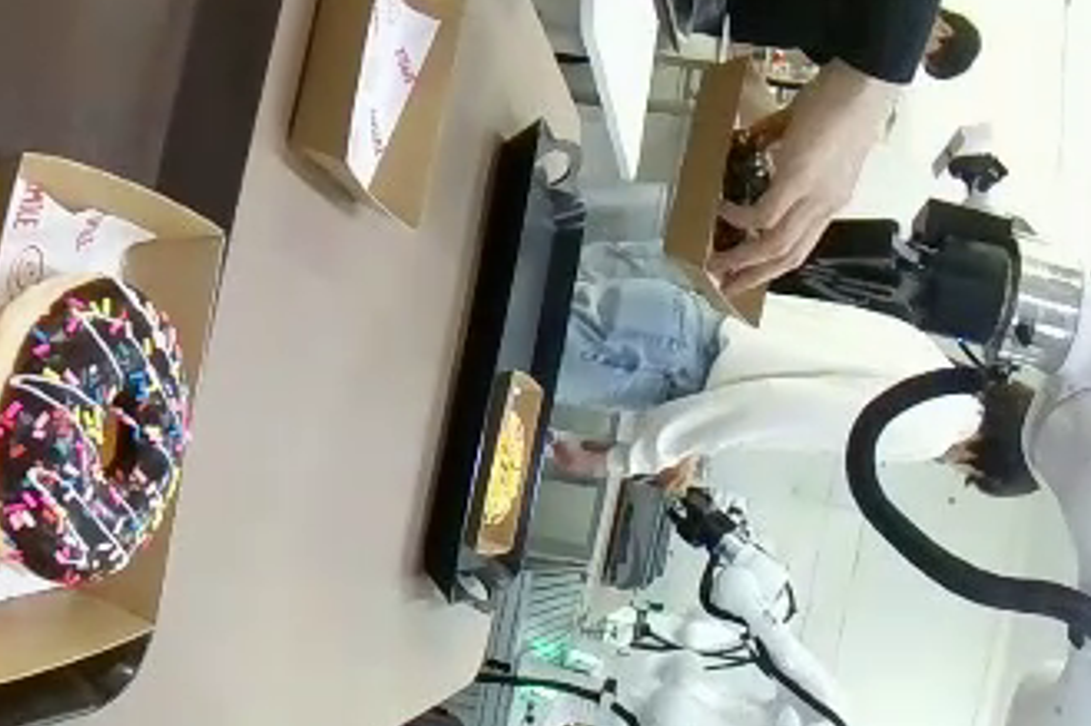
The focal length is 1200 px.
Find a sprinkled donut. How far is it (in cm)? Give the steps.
Location: (81, 399)
Edge pixels: (52, 579), (103, 278)
Span in the image = sqrt((103 - 52)^2 + (579 - 278)^2) = 305 px
Real span ≈ 8.9 cm
Depth = focal length * real span / span in the image = 1200 * 8.9 / 305 = 35.0 cm
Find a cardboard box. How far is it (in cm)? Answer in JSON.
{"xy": [21, 638], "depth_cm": 34.7}
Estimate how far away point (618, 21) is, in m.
1.442
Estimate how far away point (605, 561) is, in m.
2.833
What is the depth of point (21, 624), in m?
0.348
